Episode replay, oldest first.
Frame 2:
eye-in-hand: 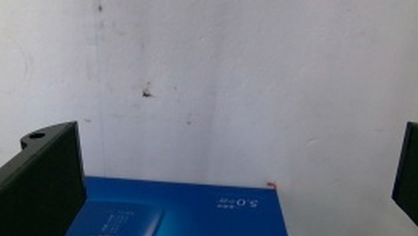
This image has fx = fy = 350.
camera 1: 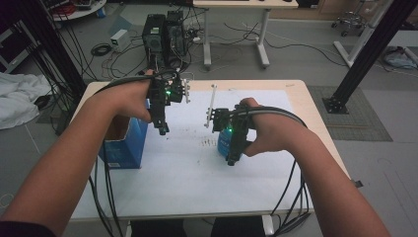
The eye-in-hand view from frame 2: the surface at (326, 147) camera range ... 297 mm.
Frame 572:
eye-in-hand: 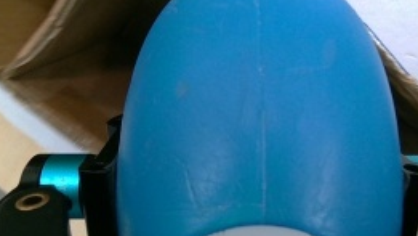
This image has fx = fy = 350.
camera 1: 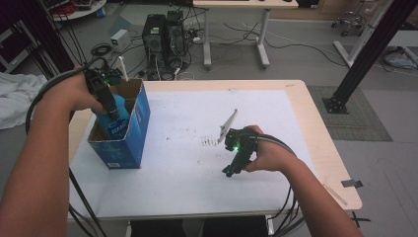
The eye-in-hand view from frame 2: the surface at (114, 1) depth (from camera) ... 273 mm.
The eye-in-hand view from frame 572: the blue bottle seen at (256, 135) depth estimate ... 69 mm.
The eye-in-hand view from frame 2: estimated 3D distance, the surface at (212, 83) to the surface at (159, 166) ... 89 mm.
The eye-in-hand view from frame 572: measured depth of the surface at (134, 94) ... 79 mm.
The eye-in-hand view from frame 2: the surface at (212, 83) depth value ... 286 mm.
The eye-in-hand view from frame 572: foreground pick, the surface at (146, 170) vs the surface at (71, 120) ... The surface at (146, 170).
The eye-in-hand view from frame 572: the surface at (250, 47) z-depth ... 75 mm.
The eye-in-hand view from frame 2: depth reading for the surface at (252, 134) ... 297 mm.
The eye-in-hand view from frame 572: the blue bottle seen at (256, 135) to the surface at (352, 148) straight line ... 20 mm.
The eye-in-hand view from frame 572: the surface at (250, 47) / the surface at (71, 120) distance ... 74 mm.
